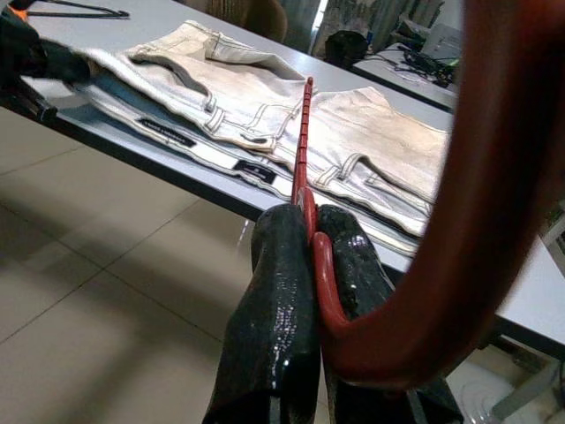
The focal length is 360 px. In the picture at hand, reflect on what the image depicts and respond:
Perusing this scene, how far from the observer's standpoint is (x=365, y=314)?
60 mm

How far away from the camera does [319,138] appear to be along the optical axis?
437 millimetres

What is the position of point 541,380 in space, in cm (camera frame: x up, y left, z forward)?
(-41.3, -62.4, 86.9)

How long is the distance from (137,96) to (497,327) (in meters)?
0.396

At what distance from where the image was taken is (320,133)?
0.453m

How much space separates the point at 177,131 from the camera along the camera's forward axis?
0.352m

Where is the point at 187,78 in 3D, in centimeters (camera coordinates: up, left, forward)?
(15.5, 11.3, 42.5)

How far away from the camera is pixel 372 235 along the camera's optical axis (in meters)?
0.321

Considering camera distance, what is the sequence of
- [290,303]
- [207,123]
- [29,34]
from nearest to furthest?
[290,303] → [29,34] → [207,123]

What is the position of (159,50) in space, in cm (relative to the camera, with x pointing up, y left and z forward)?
(22.8, 17.8, 51.7)

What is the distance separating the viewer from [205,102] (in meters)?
0.402

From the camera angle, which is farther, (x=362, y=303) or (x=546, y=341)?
(x=546, y=341)

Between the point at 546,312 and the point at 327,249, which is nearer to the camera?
the point at 327,249

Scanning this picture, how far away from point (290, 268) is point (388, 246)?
268mm

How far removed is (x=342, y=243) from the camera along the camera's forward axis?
0.073 meters

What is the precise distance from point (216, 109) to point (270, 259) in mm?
359

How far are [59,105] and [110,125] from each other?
5.0cm

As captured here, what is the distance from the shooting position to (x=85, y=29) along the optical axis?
535 mm

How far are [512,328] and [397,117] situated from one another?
43.3cm

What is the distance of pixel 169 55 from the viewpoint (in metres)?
0.514

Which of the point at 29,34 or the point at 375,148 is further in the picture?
the point at 375,148

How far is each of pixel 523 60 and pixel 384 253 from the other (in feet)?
0.952

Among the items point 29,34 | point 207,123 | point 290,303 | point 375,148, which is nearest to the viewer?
point 290,303
